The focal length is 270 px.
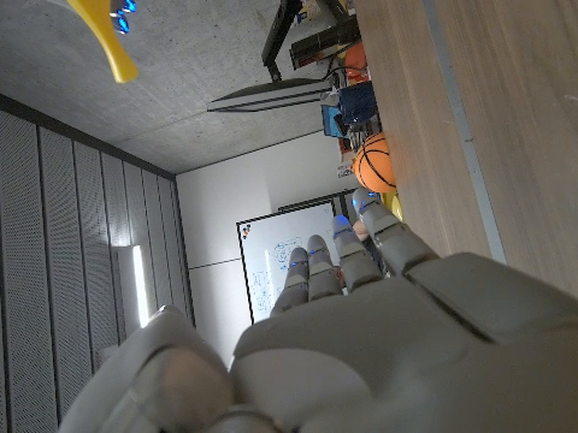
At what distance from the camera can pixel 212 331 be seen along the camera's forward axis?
2280 mm

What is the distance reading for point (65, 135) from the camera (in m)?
1.500

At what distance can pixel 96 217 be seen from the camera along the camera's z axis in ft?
5.218

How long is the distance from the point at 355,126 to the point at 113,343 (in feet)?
5.663

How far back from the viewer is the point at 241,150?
2.385 meters

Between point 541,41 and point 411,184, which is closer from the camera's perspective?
point 541,41

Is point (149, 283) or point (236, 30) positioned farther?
point (149, 283)

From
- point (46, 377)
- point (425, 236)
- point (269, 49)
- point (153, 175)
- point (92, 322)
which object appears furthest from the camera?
point (153, 175)

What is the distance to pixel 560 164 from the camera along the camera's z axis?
6.51 inches

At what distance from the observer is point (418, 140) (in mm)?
368

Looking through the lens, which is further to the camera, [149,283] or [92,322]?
[149,283]

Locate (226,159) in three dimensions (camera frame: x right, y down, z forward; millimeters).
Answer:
(-582, -483, 2452)

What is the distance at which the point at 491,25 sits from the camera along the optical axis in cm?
20.0

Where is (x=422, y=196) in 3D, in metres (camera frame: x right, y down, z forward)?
(0.185, -0.025, 0.395)

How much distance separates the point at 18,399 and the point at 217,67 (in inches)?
66.29

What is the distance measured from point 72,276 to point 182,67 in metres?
1.187

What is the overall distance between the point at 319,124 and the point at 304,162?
305 mm

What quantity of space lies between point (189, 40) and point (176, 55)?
0.111 metres

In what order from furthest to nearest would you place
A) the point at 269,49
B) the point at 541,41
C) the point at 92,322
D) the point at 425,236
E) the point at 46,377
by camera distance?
the point at 92,322 > the point at 46,377 > the point at 269,49 > the point at 425,236 > the point at 541,41

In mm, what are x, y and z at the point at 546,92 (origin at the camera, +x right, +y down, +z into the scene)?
(143, -63, 167)

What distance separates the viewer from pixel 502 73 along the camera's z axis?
19.7 centimetres

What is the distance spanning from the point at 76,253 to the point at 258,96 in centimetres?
136.8

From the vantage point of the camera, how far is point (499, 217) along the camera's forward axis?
0.752ft
